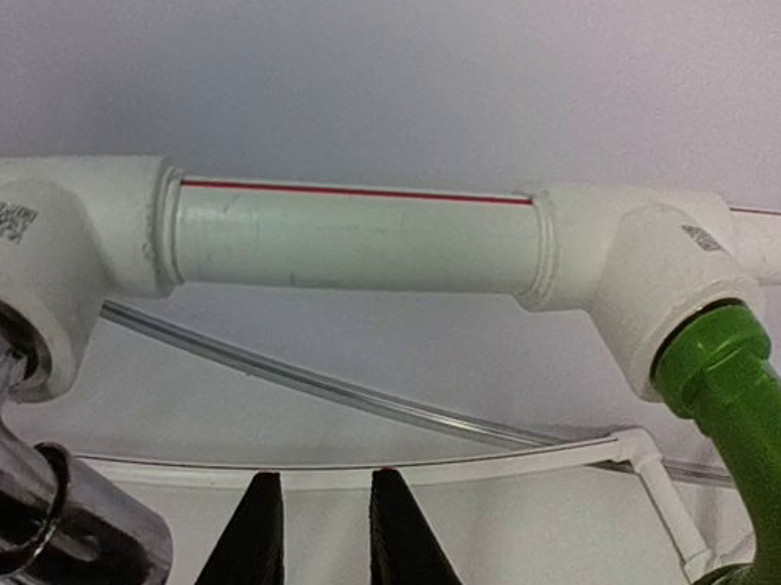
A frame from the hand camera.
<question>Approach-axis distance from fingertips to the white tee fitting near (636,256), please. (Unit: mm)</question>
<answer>32 mm.</answer>
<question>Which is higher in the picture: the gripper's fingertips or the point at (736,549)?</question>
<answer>The gripper's fingertips.</answer>
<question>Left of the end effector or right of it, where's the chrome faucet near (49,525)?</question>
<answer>Left.</answer>
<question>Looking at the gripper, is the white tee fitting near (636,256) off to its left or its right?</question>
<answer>Right.</answer>
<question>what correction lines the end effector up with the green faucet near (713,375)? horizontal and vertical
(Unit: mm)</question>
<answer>Right: 73 mm, then up: 21 mm.</answer>
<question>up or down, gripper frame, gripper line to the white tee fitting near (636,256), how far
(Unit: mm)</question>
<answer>Up: 31 mm.</answer>
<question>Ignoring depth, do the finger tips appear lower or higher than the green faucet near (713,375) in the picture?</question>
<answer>Lower.</answer>
